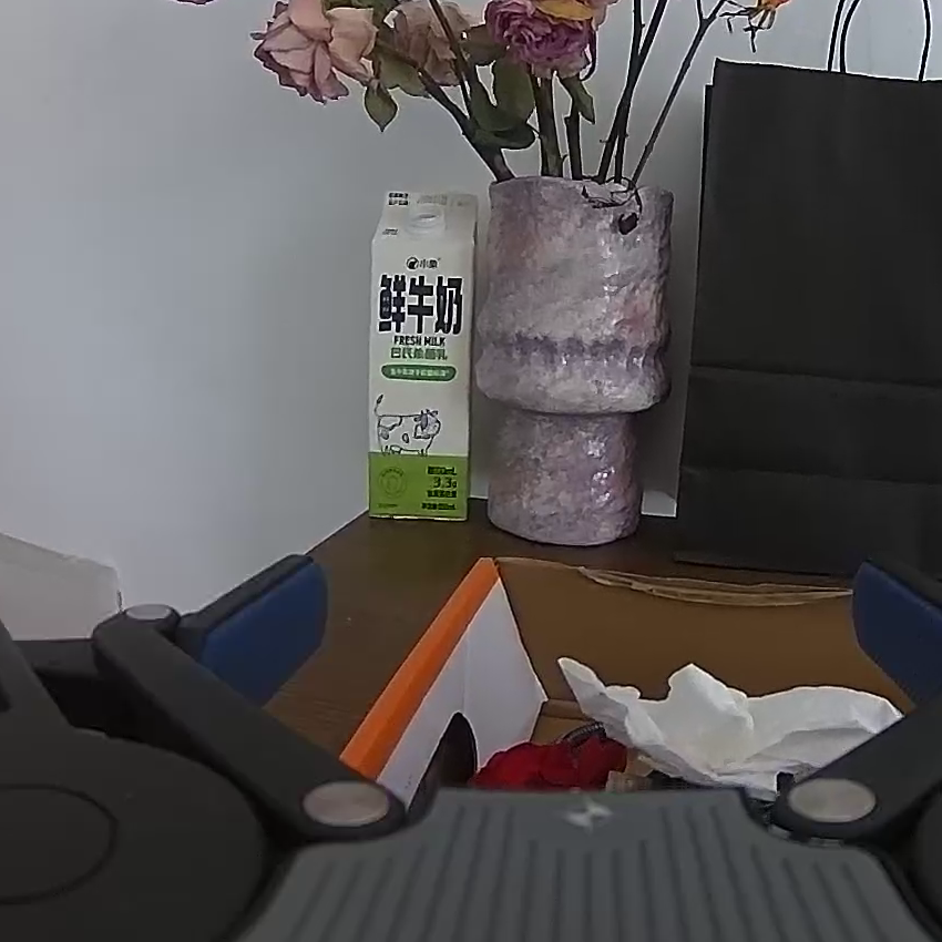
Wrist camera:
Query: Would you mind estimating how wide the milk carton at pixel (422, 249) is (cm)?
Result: 6.9
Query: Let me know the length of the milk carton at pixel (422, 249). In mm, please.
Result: 230
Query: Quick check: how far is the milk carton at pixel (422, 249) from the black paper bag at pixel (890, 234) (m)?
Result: 0.310
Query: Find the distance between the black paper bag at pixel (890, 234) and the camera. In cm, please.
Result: 49.5
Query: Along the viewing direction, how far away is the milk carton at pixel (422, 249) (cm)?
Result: 55.8
